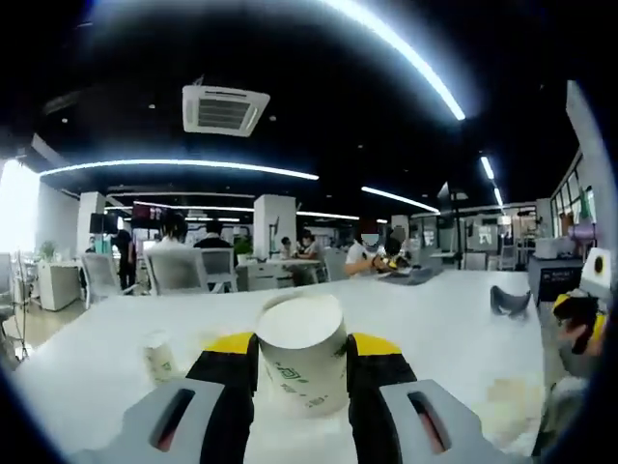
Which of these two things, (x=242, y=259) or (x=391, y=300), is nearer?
(x=391, y=300)

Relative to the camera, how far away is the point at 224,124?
2.031 m

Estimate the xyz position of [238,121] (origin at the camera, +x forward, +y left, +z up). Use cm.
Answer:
(202.4, 82.2, 143.4)

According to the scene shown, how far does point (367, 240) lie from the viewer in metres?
1.580

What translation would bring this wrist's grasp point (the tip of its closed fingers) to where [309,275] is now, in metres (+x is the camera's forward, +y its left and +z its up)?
(3.259, -0.038, -0.493)

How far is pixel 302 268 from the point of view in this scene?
3.381m

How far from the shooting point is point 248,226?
5786 mm

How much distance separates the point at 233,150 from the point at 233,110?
1380 mm

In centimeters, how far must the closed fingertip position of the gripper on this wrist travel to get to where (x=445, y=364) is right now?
35.5

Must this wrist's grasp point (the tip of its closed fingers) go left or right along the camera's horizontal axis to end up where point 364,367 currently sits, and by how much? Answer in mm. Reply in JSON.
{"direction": "right", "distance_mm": 28}

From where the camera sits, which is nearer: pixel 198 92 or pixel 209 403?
pixel 209 403

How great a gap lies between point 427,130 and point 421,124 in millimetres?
216

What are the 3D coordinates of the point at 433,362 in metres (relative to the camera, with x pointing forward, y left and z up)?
(0.295, -0.247, -0.235)

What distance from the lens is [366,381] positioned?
0.220 feet

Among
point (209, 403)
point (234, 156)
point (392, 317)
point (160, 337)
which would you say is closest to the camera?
point (209, 403)

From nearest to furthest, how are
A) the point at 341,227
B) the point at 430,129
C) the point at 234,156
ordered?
the point at 430,129 → the point at 234,156 → the point at 341,227

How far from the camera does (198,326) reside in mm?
503

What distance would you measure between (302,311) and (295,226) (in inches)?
206.55

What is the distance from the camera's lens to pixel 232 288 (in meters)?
1.964

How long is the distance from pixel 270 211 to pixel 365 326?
477.9 centimetres

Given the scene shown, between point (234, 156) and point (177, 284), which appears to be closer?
point (177, 284)

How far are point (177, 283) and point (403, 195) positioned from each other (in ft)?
17.463

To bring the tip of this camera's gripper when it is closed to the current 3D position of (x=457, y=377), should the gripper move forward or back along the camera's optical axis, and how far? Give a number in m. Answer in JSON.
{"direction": "forward", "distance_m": 0.098}

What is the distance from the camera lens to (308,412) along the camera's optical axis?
10.8 cm

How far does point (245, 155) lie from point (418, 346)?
365.8 cm

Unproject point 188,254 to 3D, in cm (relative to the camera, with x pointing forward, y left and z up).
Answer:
(108.2, 71.1, -7.4)

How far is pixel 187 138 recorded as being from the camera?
2653 mm
